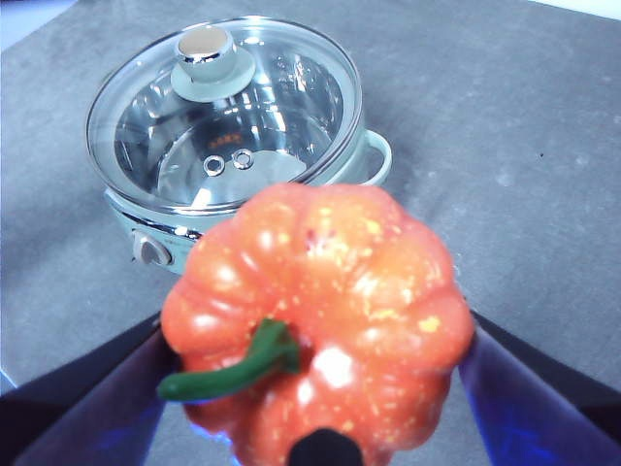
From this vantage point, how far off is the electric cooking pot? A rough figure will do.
Approx. 48 cm
